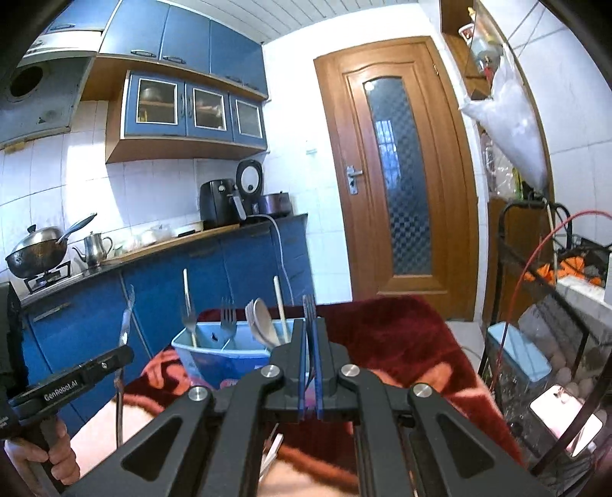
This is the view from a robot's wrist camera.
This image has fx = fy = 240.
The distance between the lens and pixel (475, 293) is 1.21 metres.
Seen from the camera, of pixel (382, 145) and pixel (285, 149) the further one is pixel (285, 149).
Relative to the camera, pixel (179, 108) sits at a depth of 0.90 metres.
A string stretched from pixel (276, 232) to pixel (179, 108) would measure 0.92 metres.
